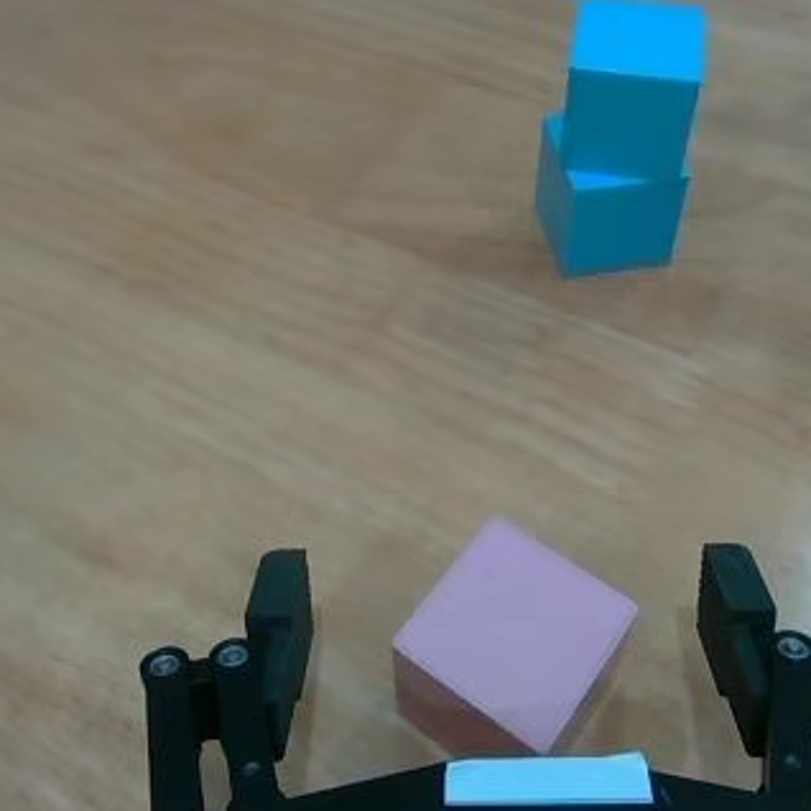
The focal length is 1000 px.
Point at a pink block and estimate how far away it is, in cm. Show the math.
Pixel: (513, 641)
Edge pixels: (443, 746), (562, 555)
Span in pixels = √((562 − 443)² + (746 − 555)²) = 225 px
Actual span ≈ 4.0 cm
Distance = focal length × actual span ÷ span in pixels = 1000 × 4.0 ÷ 225 = 17.8 cm
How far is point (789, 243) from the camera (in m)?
0.271
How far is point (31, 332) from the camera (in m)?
0.248
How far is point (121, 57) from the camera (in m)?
0.331
